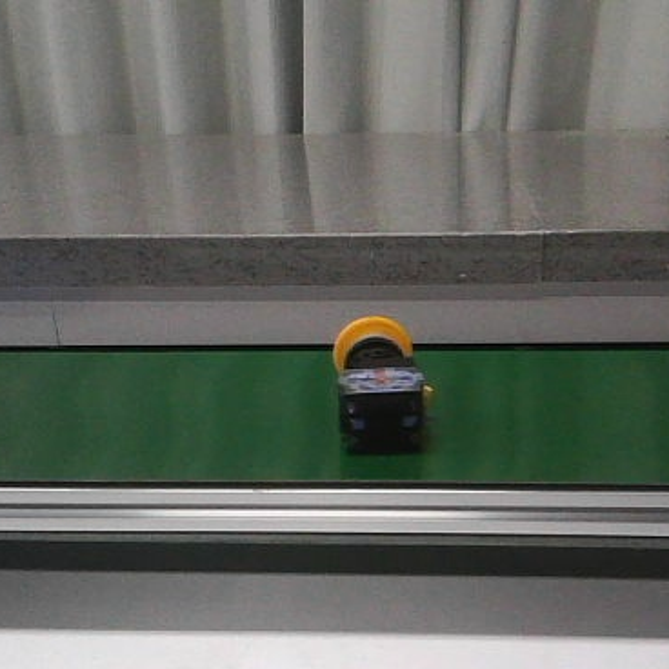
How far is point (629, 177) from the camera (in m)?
1.249
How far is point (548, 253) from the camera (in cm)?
64.5
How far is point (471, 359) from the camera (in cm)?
47.7
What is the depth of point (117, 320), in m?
0.697
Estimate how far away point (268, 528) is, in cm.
37.0
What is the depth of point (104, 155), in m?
1.282
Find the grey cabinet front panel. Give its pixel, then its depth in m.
(622, 320), 0.680 m
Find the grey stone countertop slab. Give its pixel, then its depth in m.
(195, 208), 1.288 m
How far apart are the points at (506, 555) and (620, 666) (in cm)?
8.9
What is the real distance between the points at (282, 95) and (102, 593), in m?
0.988
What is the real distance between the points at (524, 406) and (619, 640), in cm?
11.6
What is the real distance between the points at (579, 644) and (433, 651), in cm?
6.0
